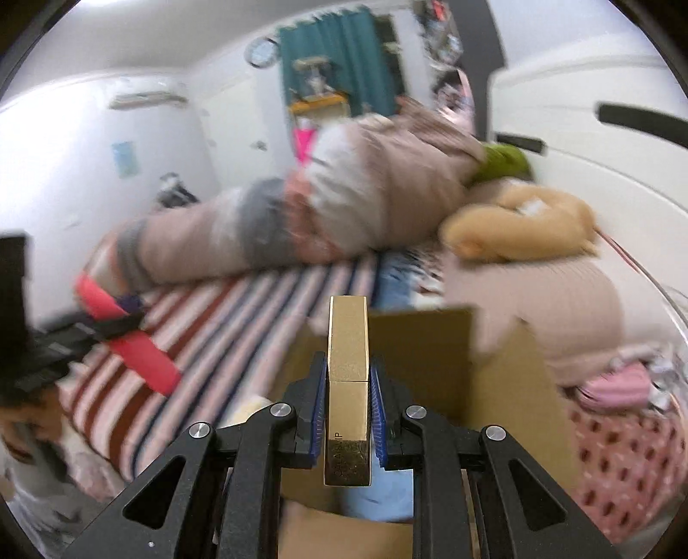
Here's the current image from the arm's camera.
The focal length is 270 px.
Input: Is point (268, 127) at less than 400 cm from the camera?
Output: yes
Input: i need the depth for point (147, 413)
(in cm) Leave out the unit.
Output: 35.2
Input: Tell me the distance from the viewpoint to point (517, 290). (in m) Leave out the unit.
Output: 0.313
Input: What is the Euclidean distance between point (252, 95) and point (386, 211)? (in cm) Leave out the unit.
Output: 313.1
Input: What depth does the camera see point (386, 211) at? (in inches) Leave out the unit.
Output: 23.4
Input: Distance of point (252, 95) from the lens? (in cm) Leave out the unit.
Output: 242.9
